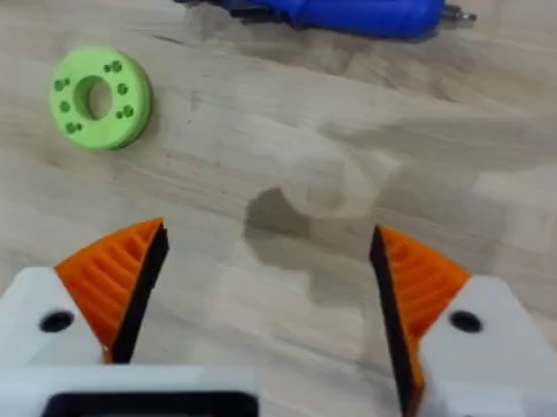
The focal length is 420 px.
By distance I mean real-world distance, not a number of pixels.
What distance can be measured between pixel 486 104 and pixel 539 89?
3.6 centimetres

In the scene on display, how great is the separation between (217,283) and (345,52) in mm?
222

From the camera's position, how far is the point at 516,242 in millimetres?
336

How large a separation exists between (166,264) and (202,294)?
4.3 cm

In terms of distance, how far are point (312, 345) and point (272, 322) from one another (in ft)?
0.13

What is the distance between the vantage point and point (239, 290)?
1.228 feet

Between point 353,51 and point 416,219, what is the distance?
5.61 inches

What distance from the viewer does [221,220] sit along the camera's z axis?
370 mm

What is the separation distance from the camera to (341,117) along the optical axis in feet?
1.13

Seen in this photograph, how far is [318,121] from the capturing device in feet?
1.14

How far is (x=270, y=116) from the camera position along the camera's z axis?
1.159 feet

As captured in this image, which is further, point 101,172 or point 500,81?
point 101,172

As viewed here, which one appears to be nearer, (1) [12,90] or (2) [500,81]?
(2) [500,81]

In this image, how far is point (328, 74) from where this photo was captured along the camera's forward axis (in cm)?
34.2

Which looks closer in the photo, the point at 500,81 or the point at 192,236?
the point at 500,81

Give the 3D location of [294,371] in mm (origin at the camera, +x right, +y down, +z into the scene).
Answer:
(13, 143, 375)

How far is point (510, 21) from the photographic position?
31.8 cm

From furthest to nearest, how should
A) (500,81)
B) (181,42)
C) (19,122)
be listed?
(19,122)
(181,42)
(500,81)

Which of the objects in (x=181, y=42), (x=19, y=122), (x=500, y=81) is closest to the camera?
(x=500, y=81)

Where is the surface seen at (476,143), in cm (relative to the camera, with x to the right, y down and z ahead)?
(15.0, -5.0, 33.2)

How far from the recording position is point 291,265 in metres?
0.36

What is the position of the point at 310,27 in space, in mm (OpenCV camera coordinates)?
(25, -146, 340)

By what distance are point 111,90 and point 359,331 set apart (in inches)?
11.83
